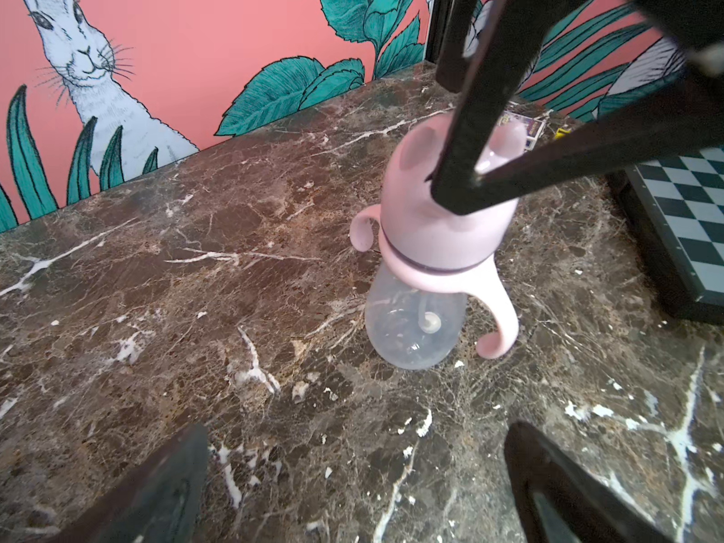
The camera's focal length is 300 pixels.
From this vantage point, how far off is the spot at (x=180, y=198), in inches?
15 in
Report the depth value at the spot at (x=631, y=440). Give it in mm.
241 mm
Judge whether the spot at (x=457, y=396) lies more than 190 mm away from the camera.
yes
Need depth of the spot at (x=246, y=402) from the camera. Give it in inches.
10 in
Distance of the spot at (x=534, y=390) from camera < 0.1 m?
no
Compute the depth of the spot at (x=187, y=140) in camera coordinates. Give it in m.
0.47 m
